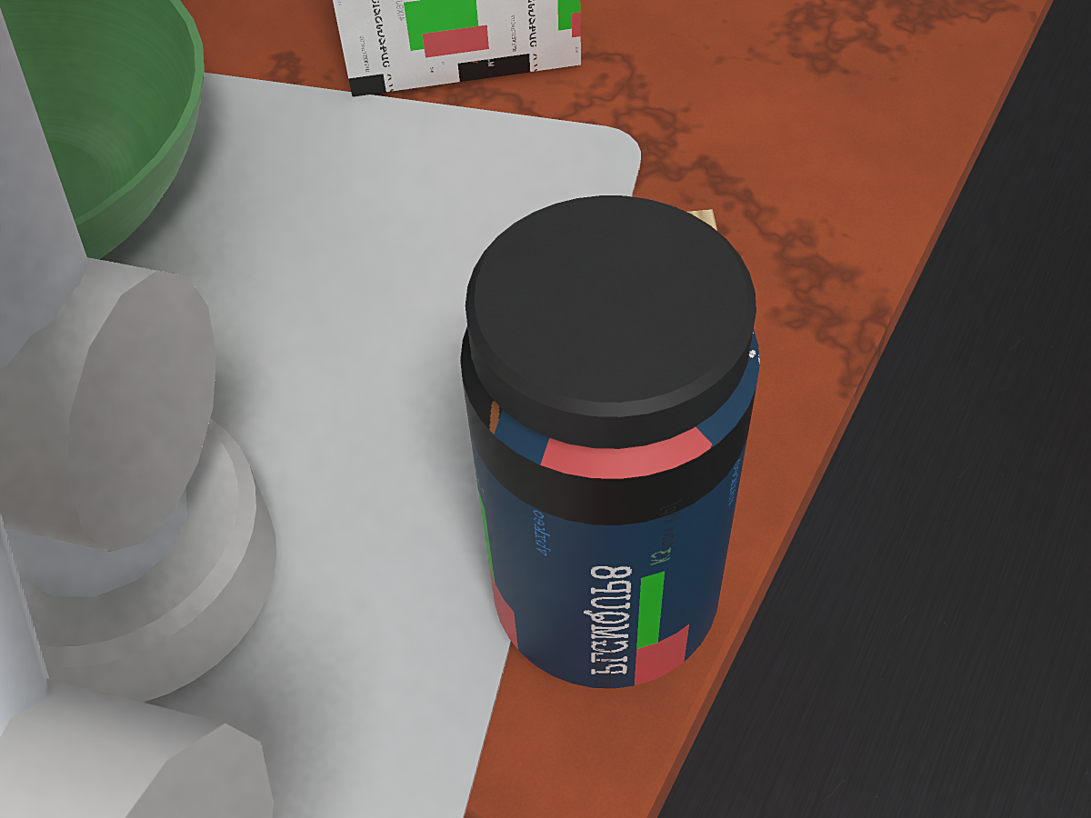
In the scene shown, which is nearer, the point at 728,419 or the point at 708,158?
the point at 728,419

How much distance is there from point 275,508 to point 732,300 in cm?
18.5

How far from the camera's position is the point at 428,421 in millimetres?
400

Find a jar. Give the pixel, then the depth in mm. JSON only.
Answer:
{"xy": [608, 430], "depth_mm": 243}

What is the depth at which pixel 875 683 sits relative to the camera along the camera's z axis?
1187mm

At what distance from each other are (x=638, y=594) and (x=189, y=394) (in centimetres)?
11.9

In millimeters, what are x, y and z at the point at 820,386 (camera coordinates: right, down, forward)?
(89, -7, 406)

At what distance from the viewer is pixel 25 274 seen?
0.250 meters

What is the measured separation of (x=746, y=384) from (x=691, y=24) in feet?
0.971

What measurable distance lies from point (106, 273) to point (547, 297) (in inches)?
3.90

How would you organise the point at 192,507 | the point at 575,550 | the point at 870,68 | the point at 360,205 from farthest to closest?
the point at 870,68, the point at 360,205, the point at 192,507, the point at 575,550

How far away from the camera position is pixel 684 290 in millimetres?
255

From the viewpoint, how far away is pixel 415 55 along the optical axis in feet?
1.579

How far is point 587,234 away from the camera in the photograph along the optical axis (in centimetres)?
26.5

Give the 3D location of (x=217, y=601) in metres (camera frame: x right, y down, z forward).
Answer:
(-0.087, 0.051, 0.332)

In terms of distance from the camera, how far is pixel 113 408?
0.271m

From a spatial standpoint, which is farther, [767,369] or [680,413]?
[767,369]

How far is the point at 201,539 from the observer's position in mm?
337
